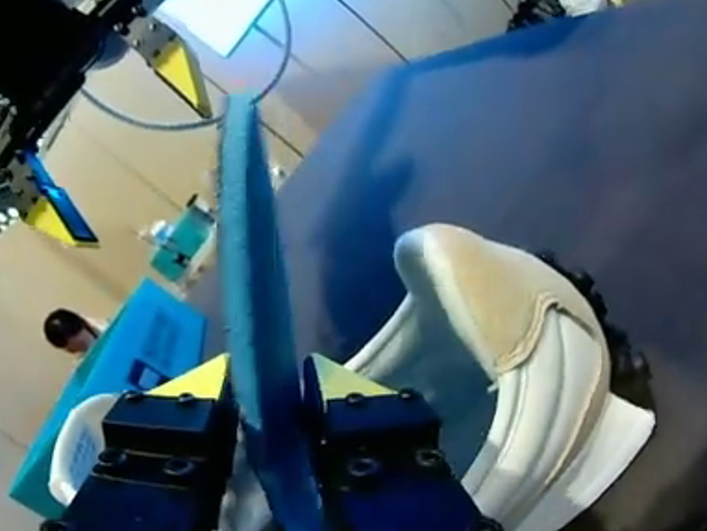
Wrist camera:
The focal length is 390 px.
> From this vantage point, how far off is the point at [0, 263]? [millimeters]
around 1770 millimeters
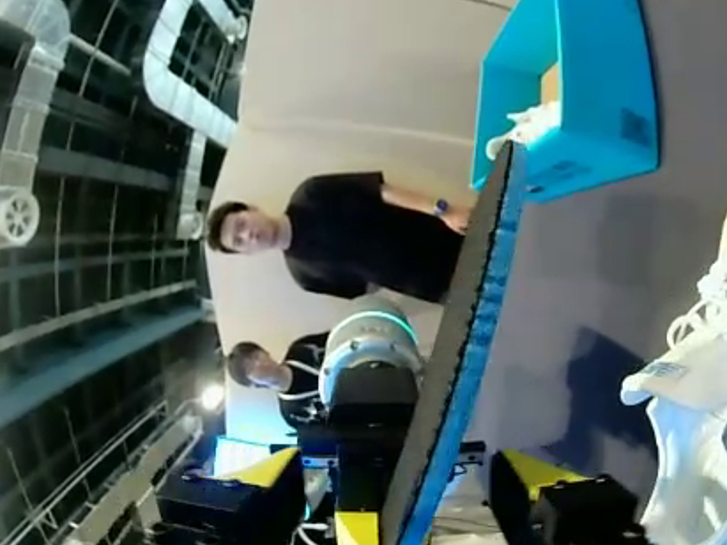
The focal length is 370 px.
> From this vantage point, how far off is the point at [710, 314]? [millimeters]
around 160 millimeters
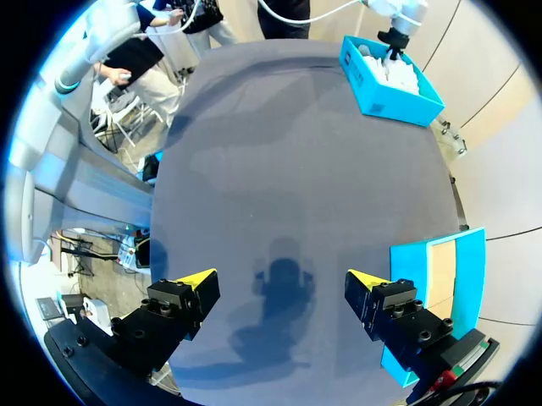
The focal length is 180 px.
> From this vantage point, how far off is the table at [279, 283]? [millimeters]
around 375 millimeters
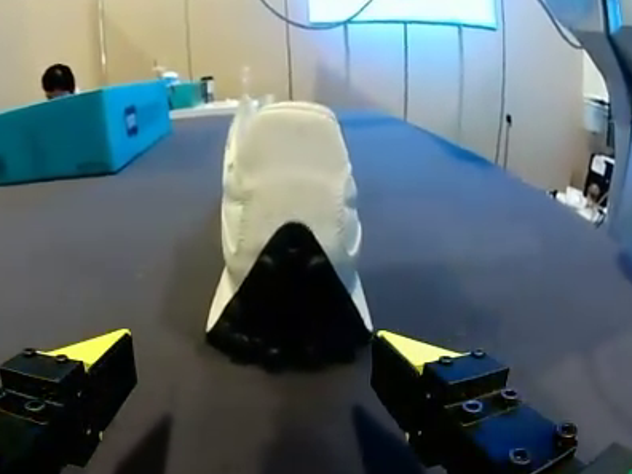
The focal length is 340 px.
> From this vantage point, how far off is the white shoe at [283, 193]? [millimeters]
around 130 millimeters
